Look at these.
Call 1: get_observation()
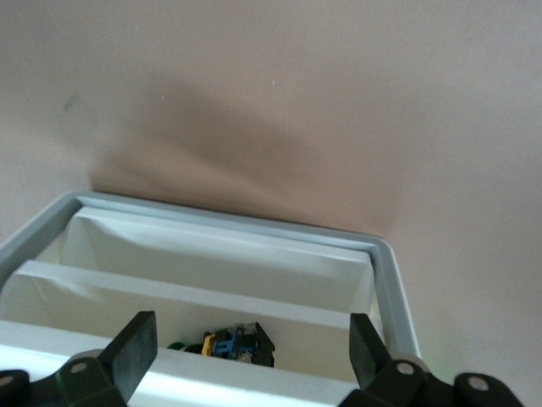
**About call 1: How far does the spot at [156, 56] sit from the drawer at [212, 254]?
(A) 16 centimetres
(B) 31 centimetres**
A

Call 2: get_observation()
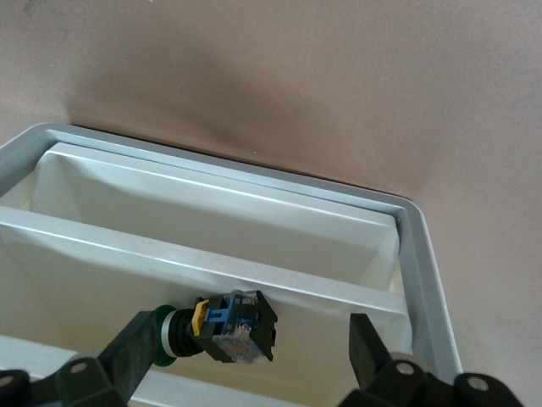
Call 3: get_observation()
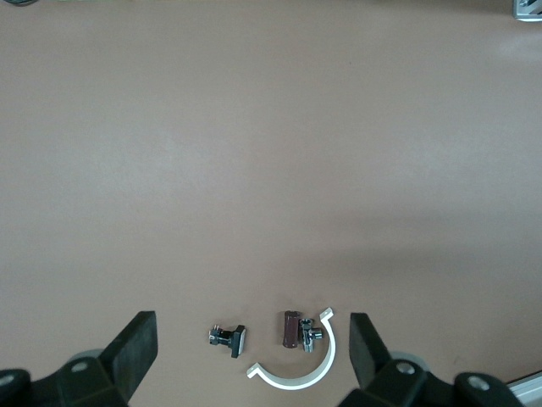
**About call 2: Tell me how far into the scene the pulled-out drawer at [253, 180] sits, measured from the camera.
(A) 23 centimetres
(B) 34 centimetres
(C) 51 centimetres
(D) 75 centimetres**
A

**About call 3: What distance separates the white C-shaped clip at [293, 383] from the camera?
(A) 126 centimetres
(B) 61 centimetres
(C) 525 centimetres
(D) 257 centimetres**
B

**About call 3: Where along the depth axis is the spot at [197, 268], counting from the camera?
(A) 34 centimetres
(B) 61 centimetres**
B

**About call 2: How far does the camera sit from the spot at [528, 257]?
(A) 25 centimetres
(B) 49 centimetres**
A

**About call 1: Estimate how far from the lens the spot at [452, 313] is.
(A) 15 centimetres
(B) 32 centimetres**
B

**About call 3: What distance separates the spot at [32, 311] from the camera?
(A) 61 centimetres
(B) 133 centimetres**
A

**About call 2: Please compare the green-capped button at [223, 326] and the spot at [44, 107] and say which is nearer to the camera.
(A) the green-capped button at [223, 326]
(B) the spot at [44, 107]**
A

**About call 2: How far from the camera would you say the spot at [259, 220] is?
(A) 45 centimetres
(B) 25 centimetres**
B

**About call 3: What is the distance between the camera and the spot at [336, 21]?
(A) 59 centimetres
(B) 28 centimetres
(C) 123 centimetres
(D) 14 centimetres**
A

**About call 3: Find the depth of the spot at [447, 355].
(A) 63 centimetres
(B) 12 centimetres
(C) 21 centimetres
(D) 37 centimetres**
A

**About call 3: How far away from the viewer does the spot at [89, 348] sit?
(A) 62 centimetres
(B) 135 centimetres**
A

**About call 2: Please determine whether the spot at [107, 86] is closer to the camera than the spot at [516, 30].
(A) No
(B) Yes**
A

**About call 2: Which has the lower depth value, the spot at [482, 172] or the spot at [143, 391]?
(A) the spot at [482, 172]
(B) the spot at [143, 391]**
B

